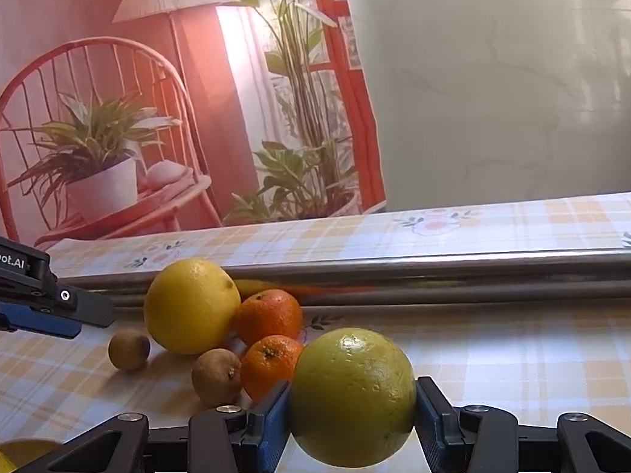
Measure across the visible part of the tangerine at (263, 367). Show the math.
True span ≈ 3.4 cm
Opposite edges: (242, 382), (300, 343)
Span in pixels = √((300 - 242)² + (382 - 343)²) = 70 px
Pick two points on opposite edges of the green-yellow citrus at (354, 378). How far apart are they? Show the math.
True span ≈ 4.1 cm
Opposite edges: (347, 467), (359, 328)
Span in pixels = √((359 - 347)² + (467 - 328)²) = 140 px
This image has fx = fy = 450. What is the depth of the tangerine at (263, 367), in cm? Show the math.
Depth = focal length · true span / span in pixels = 450 · 3.4 / 70 = 21.9 cm
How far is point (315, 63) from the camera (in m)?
0.988
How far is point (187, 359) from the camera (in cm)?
26.3
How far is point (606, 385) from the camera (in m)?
0.175
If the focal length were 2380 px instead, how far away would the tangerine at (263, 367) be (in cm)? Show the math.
Depth = focal length · true span / span in pixels = 2380 · 3.4 / 70 = 115.6 cm
